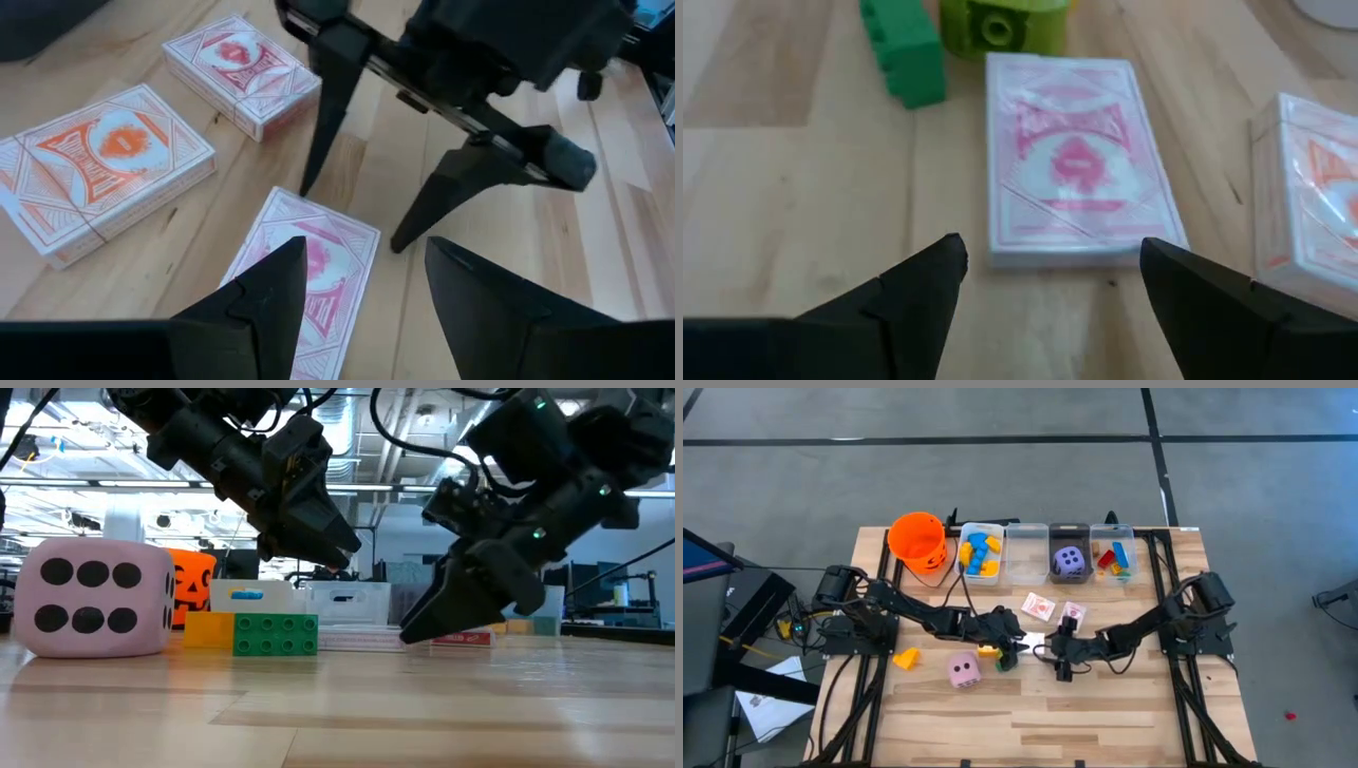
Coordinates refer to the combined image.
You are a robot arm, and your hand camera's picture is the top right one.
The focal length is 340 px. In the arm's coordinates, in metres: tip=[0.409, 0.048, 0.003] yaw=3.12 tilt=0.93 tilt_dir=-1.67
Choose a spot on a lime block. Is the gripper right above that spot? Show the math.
Lime block: pixel (1004, 21)
Going straight down, the gripper lands at: (1054, 249)
Gap right in the image ~ -0.019 m
Gap up in the image ~ 0.105 m
Image right, in the arm's axes = (cos(yaw), sin(yaw)) = (cos(3.12), sin(3.12)) = (-1.000, 0.022)
Image up, in the arm's axes = (-sin(yaw), cos(yaw)) = (-0.022, -1.000)
Move = gap right * image right + gap up * image up = -0.019 * (-1.000, 0.022) + 0.105 * (-0.022, -1.000) = (0.017, -0.105) m
New position = tip + move = (0.409, 0.048) + (0.017, -0.105) = (0.426, -0.057) m
Distance to move = sqrt(0.017**2 + (-0.105)**2) = 0.106 m
Lined up (within 0.02 m)? 0.106 >= 0.02, so no
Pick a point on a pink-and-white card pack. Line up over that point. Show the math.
Pink-and-white card pack: pixel (1074, 158)
Going straight down, the gripper lands at: (1054, 249)
Gap right in the image ~ 0.008 m
Gap up in the image ~ 0.033 m
Image right, in the arm's axes = (cos(yaw), sin(yaw)) = (cos(3.12), sin(3.12)) = (-1.000, 0.022)
Image up, in the arm's axes = (-sin(yaw), cos(yaw)) = (-0.022, -1.000)
Move = gap right * image right + gap up * image up = 0.008 * (-1.000, 0.022) + 0.033 * (-0.022, -1.000) = (-0.009, -0.033) m
New position = tip + move = (0.409, 0.048) + (-0.009, -0.033) = (0.400, 0.015) m
Distance to move = sqrt((-0.009)**2 + (-0.033)**2) = 0.034 m
Lined up already (within 0.02 m)? 0.034 >= 0.02, so no
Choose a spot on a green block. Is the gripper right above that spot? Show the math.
Green block: pixel (903, 48)
Going straight down, the gripper lands at: (1054, 249)
Gap right in the image ~ -0.055 m
Gap up in the image ~ 0.069 m
Image right, in the arm's axes = (cos(yaw), sin(yaw)) = (cos(3.12), sin(3.12)) = (-1.000, 0.022)
Image up, in the arm's axes = (-sin(yaw), cos(yaw)) = (-0.022, -1.000)
Move = gap right * image right + gap up * image up = -0.055 * (-1.000, 0.022) + 0.069 * (-0.022, -1.000) = (0.053, -0.070) m
New position = tip + move = (0.409, 0.048) + (0.053, -0.070) = (0.462, -0.022) m
Distance to move = sqrt(0.053**2 + (-0.070)**2) = 0.088 m
Lined up (within 0.02 m)? 0.088 >= 0.02, so no
